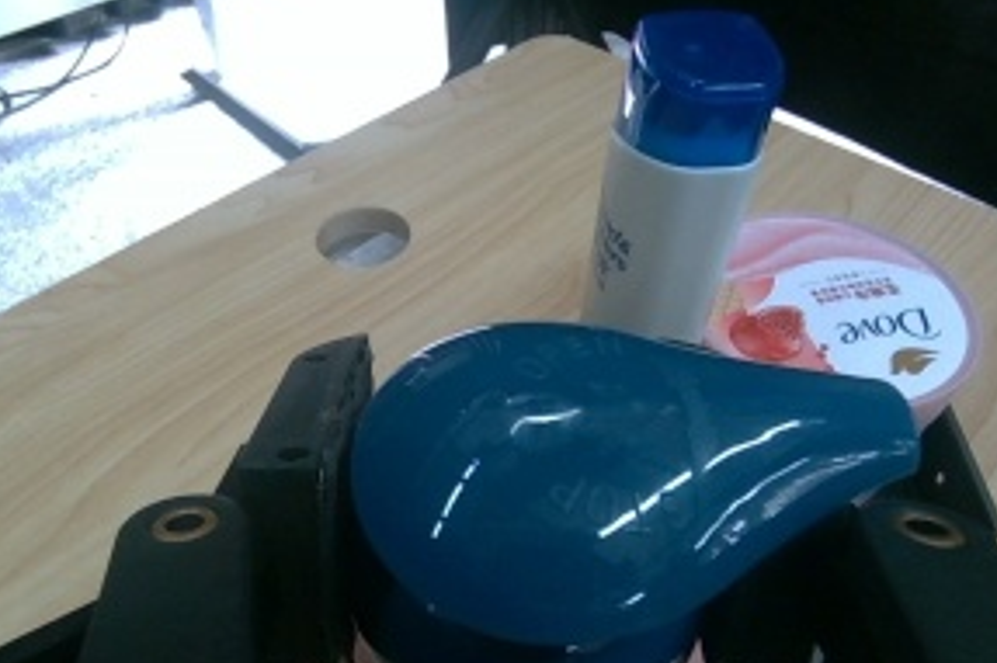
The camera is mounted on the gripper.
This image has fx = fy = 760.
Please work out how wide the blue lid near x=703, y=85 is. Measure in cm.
about 3.4 centimeters

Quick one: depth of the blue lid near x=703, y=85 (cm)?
about 16.7 centimeters

